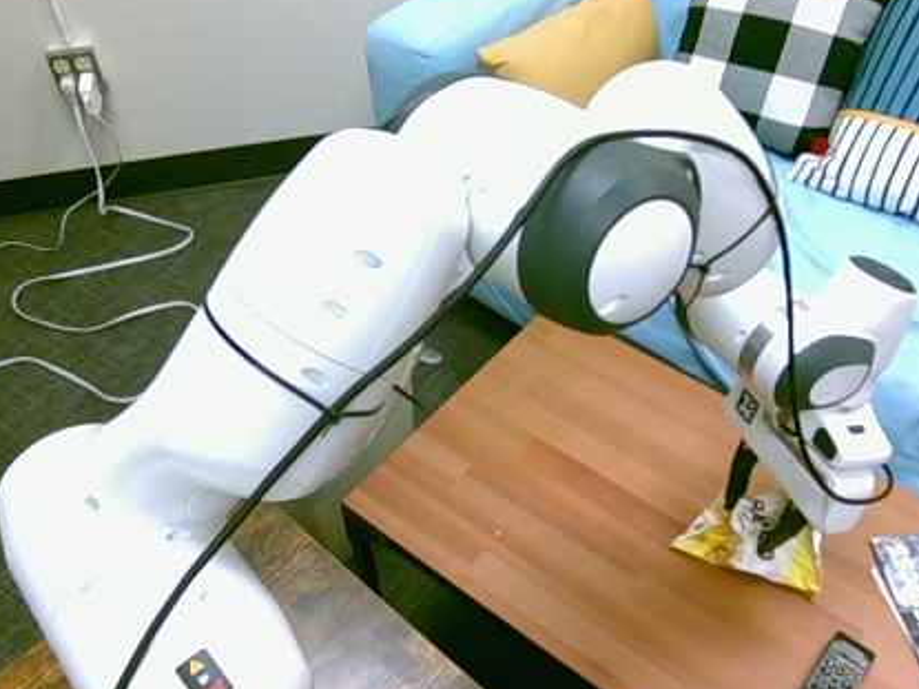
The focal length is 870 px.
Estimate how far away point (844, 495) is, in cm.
82.9
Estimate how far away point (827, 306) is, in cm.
76.3
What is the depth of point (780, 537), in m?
0.926
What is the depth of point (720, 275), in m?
0.584
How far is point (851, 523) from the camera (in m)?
0.853
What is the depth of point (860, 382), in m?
0.777
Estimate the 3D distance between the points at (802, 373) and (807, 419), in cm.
12.1
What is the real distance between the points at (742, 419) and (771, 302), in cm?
23.1
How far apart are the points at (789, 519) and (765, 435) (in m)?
0.091
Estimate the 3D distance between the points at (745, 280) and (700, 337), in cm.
23.6
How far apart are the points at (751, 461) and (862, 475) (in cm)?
15.5
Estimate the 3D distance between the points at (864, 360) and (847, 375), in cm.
2.0
